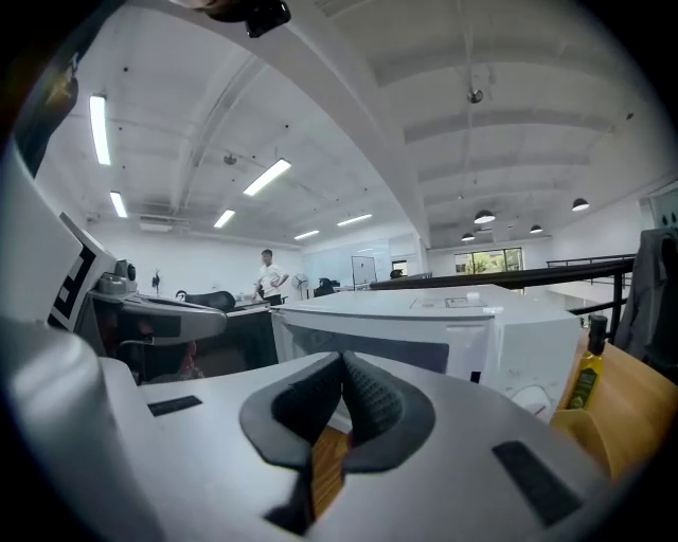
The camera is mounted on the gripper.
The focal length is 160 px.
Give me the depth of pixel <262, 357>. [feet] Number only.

1.0

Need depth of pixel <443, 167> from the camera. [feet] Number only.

12.4

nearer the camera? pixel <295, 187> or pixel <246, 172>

pixel <246, 172>

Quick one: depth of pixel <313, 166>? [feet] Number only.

13.1

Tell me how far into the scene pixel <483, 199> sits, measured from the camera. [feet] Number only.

15.8

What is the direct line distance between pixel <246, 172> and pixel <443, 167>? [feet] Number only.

18.5

